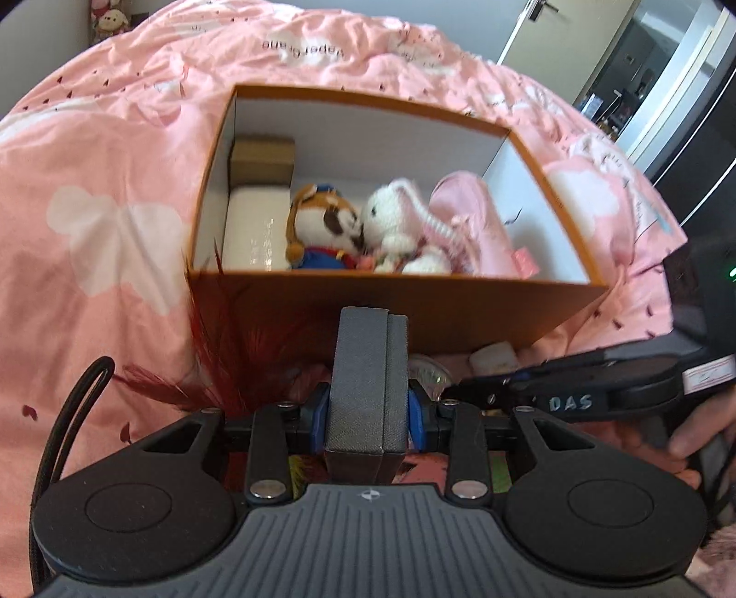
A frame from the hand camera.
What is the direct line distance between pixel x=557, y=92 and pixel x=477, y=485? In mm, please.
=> 2819 mm.
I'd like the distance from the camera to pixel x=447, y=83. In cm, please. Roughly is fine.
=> 70 cm.
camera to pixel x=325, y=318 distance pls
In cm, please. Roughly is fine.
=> 20 cm.
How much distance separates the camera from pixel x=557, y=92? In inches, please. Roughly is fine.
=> 75 in.
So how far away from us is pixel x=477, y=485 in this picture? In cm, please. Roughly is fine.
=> 6 cm.
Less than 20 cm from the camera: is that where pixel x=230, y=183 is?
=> No.
